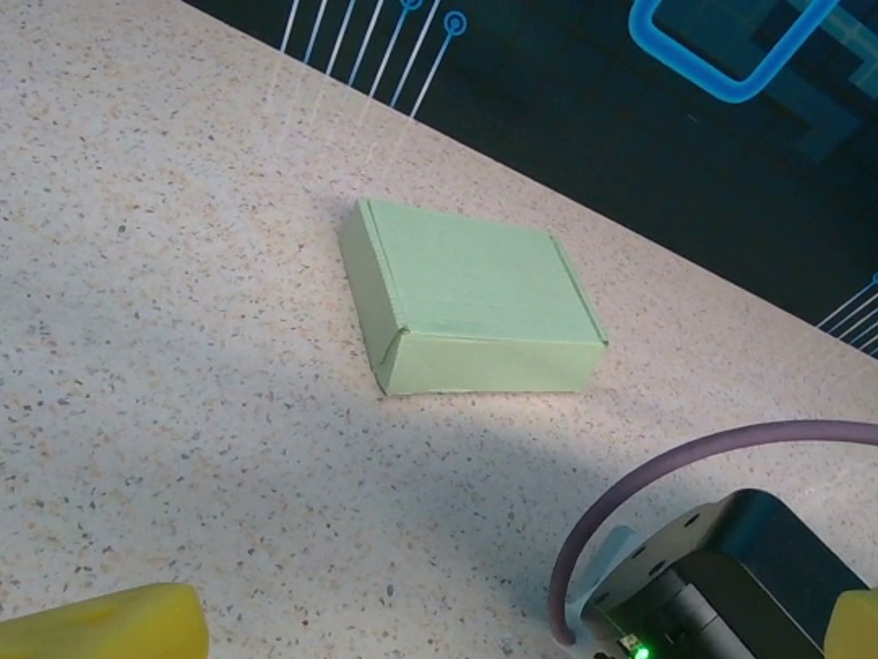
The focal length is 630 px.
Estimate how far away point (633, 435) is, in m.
0.444
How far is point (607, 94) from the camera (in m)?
0.521
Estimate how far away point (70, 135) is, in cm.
34.6
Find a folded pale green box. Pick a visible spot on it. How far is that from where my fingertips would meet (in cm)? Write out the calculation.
Where the fingertips would meet: pixel (514, 620), depth ~ 9.3 cm
Folded pale green box: pixel (476, 317), depth ~ 36.7 cm
Forward = object depth - fingertip depth = 36.7 - 9.3 = 27.4 cm
Right of the fingertips ~ -1.9 cm
Down from the fingertips ~ -7.6 cm
Straight-line distance = sqrt(forward**2 + right**2 + down**2) = sqrt(27.4**2 + (-1.9)**2 + (-7.6)**2) = 28.5 cm
